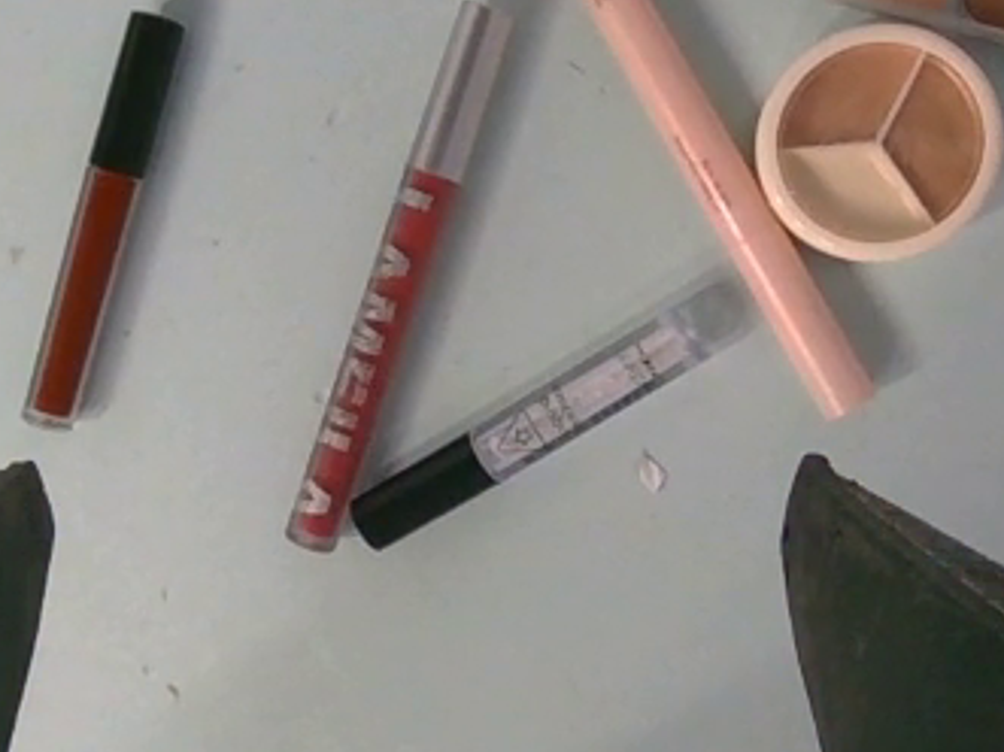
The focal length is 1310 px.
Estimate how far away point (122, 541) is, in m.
0.334
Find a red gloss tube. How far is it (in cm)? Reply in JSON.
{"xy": [462, 92], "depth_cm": 29.7}
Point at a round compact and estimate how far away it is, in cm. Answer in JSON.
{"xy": [881, 122], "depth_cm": 27.3}
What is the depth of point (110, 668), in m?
0.338
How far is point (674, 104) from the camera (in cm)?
28.5
